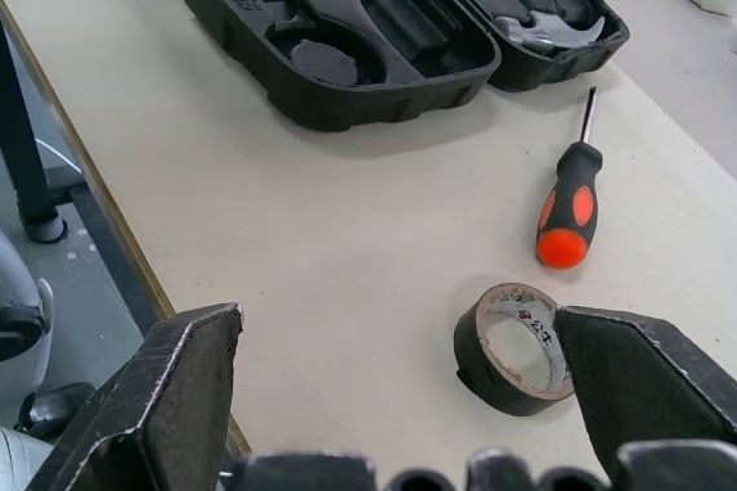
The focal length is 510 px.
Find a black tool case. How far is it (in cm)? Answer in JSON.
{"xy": [341, 64], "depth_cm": 25.3}
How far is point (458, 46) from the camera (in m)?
0.299
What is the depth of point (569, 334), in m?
0.097
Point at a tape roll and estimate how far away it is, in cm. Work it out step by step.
Position in the image: (493, 379)
Endpoints: (496, 287), (522, 415)
Apparent size = √((522 - 496)² + (415 - 287)²) = 131 px
Physical size ≈ 5.2 cm
Distance = focal length · physical size / apparent size = 510 · 5.2 / 131 = 20.2 cm
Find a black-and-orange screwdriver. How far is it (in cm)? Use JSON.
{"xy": [567, 225], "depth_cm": 24.7}
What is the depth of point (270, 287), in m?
0.194
